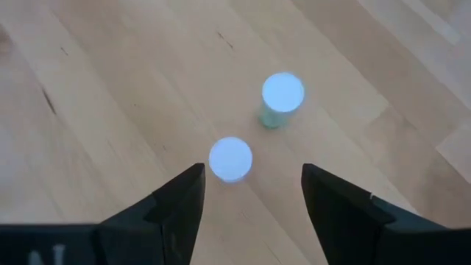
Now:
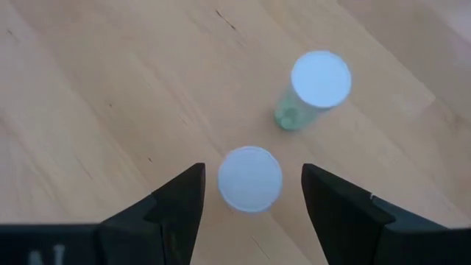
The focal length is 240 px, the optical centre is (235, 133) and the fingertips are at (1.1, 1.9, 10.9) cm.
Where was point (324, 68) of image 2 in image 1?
[285, 85]
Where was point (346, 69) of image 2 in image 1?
[301, 85]
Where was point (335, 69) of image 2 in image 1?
[292, 86]
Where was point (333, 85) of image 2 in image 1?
[291, 97]
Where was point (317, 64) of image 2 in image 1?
[280, 82]
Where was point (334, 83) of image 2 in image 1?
[292, 95]
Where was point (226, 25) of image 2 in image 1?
[226, 44]
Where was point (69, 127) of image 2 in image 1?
[105, 123]
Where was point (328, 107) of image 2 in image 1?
[288, 112]
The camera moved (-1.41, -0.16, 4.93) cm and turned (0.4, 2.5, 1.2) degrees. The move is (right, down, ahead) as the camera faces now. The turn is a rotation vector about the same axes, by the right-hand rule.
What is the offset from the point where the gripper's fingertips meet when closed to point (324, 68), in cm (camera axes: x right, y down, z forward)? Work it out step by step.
Match in image 1: (285, 85)
Lens distortion: small
Corrected for the turn = (285, 85) rotated by (-0.4, -2.5, -1.2) degrees = (273, 86)
Parallax in x = 273 - 324 = -51 px
Pixels from centre = 273 - 235 = 38 px
Depth = (focal length * move right - pixels from centre * move ahead) / parallax = (240 * (-1.41) - 38 * 4.93) / (-51) = (-338.4 - 187.34) / (-51) = -525.74 / (-51) = 10.3 cm
Right of the camera = (x - centre x) * depth / focal length = (324 - 235) * 10.3 / 240 = 3.8 cm
Down from the camera = (y - centre y) * depth / focal length = (68 - 133) * 10.3 / 240 = -2.8 cm
Offset = (right, down, depth) - fingertips = (3.8, -2.8, 10.3) - (1.1, 1.9, 10.9) = (2.7, -4.7, -0.6) cm
Between the fingers? no
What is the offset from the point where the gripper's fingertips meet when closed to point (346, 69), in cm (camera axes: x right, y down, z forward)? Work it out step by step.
Match in image 1: (301, 85)
Lens distortion: small
Corrected for the turn = (301, 85) rotated by (-0.4, -2.5, -1.2) degrees = (289, 86)
Parallax in x = 289 - 346 = -57 px
Pixels from centre = 289 - 235 = 54 px
Depth = (focal length * move right - pixels from centre * move ahead) / parallax = (240 * (-1.41) - 54 * 4.93) / (-57) = (-338.4 - 266.22) / (-57) = -604.62 / (-57) = 10.6 cm
Right of the camera = (x - centre x) * depth / focal length = (346 - 235) * 10.6 / 240 = 4.9 cm
Down from the camera = (y - centre y) * depth / focal length = (69 - 133) * 10.6 / 240 = -2.8 cm
Offset = (right, down, depth) - fingertips = (4.9, -2.8, 10.6) - (1.1, 1.9, 10.9) = (3.8, -4.7, -0.3) cm
Between the fingers? no
